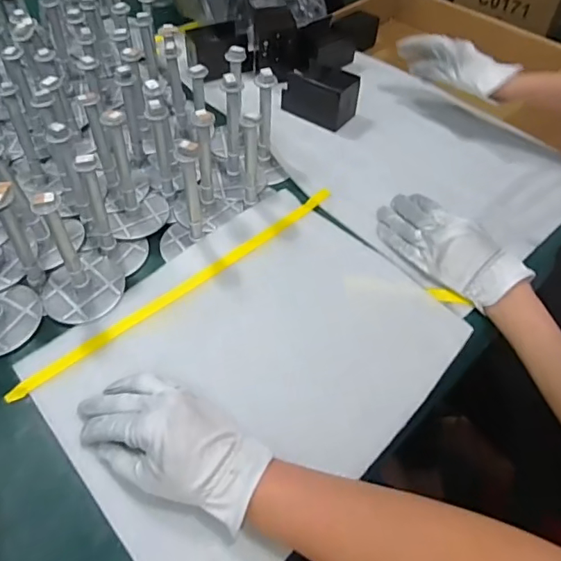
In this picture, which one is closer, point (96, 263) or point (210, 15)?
point (96, 263)

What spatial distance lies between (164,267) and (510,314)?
39.5 centimetres

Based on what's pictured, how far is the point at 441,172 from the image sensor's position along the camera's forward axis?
2.462ft

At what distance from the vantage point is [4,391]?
51.2cm

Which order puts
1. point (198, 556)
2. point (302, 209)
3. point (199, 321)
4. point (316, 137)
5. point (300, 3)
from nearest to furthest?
point (198, 556), point (199, 321), point (302, 209), point (316, 137), point (300, 3)

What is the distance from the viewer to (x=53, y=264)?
60.0 centimetres

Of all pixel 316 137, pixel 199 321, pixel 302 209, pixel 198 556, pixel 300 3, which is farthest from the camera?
pixel 300 3

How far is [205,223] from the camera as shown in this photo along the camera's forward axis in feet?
2.135

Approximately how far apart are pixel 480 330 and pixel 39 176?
607 millimetres

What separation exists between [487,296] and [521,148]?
0.337 meters

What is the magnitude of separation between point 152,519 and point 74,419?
0.121 meters

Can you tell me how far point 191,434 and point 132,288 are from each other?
216 mm

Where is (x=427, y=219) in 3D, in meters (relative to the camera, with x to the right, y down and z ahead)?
(0.181, -0.079, 0.632)

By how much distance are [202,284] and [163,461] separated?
8.68 inches

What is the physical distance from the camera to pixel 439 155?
77.2cm

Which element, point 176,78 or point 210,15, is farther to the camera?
point 210,15

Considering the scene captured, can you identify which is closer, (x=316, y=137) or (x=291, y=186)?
(x=291, y=186)

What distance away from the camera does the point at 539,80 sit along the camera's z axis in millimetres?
745

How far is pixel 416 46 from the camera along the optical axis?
0.791 meters

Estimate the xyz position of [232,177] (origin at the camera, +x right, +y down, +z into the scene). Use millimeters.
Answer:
(-72, -151, 707)

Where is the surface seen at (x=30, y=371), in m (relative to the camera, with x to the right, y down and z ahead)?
(-0.260, 0.092, 0.519)

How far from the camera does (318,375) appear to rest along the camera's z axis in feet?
1.872

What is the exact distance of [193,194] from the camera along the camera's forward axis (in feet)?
1.879
